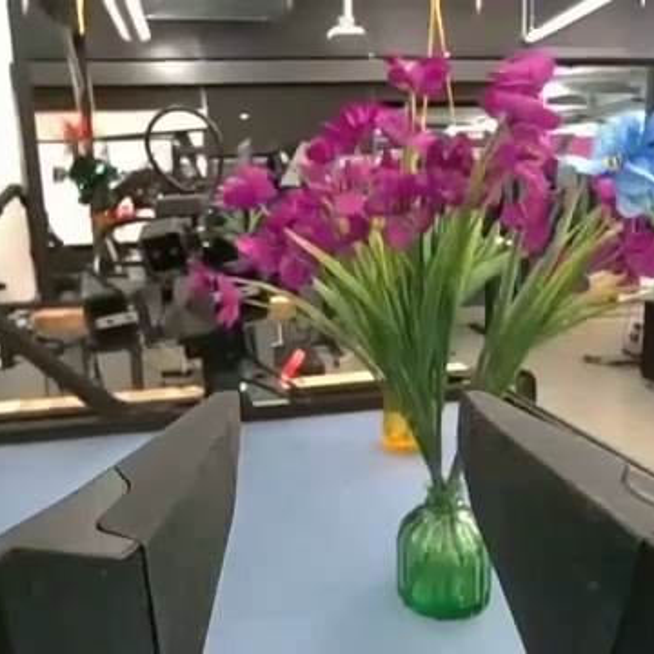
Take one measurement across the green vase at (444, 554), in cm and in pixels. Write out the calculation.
True size ~ 8.1 cm
Edges: (444, 489), (444, 618)
Size in the image = 618 - 489 = 129 px
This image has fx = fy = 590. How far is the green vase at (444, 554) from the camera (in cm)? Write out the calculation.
Distance from the camera = focal length * true size / size in the image = 590 * 8.1 / 129 = 37.0 cm
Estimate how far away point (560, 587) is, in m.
0.075
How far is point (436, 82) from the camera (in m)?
0.312
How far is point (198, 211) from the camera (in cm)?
62.0
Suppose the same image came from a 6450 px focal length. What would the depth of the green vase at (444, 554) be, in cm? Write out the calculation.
Distance from the camera = focal length * true size / size in the image = 6450 * 8.1 / 129 = 405.0 cm
